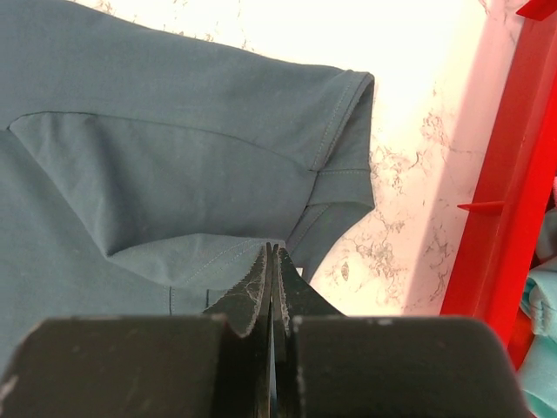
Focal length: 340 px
the spot at pixel (x=101, y=122) further than 4 in from cam
Answer in JSON. Answer: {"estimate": true}
Can you tell how far the spot at pixel (x=115, y=148) is from the camera? Answer in inches. Answer in JSON. Answer: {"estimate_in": 9.2}
So how far away from us is the spot at pixel (x=417, y=65) in this picture? Answer in inches. Answer in JSON. Answer: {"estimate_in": 9.7}
Which is closer: the spot at pixel (x=235, y=254), the spot at pixel (x=143, y=58)? Answer in JSON. Answer: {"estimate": "spot at pixel (x=235, y=254)"}
Is the spot at pixel (x=90, y=231) in excess of 4 in from the lens? Answer in JSON. Answer: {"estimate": true}
If I'm looking through this camera, how far away is the spot at pixel (x=193, y=267)? Answer in inches. Answer in JSON. Answer: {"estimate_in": 8.1}
